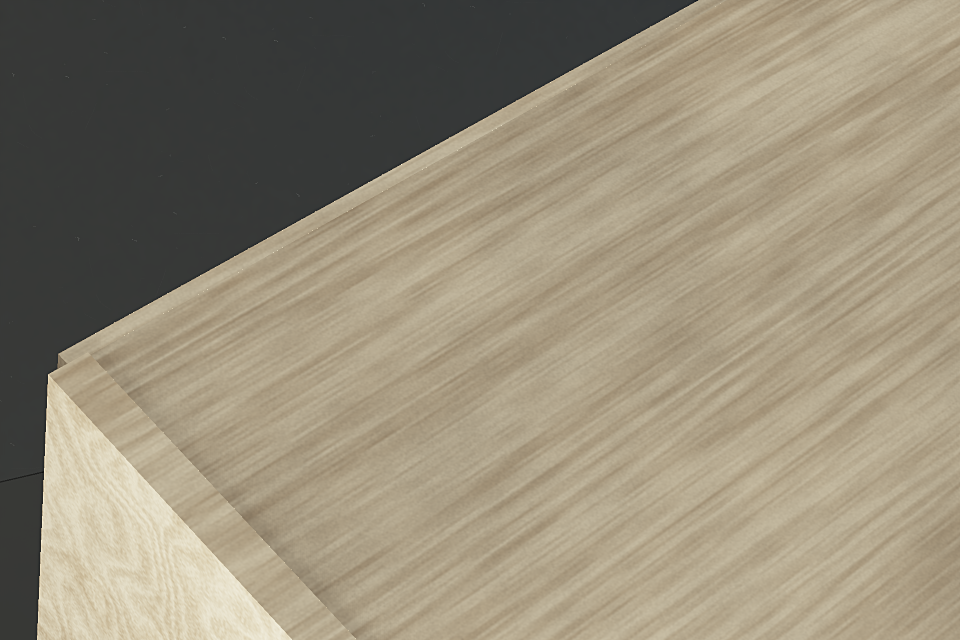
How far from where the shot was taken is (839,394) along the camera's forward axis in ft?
1.782

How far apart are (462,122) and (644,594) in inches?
69.07

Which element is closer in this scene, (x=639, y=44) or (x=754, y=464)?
(x=754, y=464)

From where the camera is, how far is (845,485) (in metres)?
0.527

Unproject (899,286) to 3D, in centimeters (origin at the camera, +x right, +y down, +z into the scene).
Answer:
(9.8, -0.8, 56.7)

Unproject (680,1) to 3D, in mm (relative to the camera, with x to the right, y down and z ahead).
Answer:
(197, -312, 2391)

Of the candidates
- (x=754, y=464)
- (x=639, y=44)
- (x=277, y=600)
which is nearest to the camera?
(x=277, y=600)

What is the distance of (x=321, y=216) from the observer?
21.72 inches

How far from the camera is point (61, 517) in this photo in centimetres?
54.3

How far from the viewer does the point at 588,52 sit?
2324 millimetres

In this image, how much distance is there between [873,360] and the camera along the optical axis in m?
0.551

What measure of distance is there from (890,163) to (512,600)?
0.165 meters

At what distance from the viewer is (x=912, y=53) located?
61.9 cm

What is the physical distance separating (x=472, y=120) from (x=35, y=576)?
139.1 cm

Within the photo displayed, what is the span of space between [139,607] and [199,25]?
1772 millimetres

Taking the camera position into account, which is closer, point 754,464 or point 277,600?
point 277,600

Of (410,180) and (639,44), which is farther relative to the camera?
(639,44)

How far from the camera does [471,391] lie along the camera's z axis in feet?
1.729

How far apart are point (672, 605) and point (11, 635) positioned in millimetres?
428

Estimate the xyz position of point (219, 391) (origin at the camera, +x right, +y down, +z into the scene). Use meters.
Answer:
(-0.055, 0.015, 0.516)

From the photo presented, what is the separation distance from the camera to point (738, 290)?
0.558 m

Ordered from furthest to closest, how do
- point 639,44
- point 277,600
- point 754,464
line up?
point 639,44, point 754,464, point 277,600
